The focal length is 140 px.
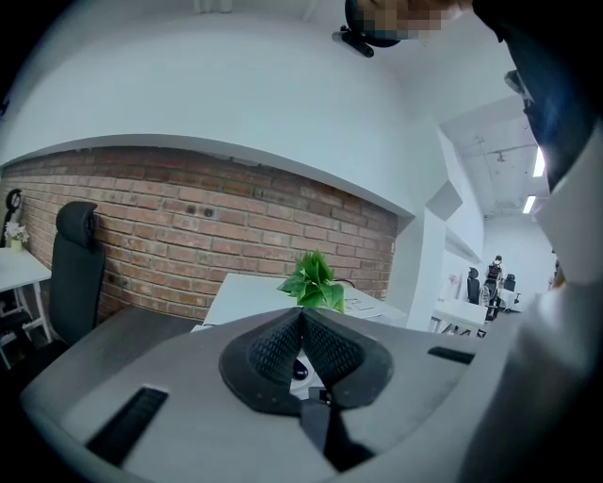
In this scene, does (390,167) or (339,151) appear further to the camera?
(390,167)

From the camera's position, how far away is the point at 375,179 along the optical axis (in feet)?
1.942

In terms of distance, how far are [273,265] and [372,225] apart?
1.939 feet

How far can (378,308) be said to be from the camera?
11.99 inches

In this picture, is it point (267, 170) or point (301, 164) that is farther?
point (267, 170)

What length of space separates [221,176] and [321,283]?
0.531m

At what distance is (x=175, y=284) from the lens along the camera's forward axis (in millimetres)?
432

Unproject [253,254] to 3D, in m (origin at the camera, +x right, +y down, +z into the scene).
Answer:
(-0.188, 0.055, 0.544)

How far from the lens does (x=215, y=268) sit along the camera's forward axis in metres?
0.491

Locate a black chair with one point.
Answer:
[75,269]

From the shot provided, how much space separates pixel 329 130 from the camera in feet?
1.642

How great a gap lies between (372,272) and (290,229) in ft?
1.804

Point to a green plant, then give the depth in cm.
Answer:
[316,280], 30.3 cm

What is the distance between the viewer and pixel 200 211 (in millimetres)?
467

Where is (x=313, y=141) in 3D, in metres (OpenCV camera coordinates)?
(0.044, -0.374, 0.476)

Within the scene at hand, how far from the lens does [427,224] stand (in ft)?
2.264

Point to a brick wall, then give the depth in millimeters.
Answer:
(188, 236), 454 millimeters

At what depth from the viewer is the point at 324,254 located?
0.657m

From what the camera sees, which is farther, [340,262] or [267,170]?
[340,262]

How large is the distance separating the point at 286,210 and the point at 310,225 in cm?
12.4
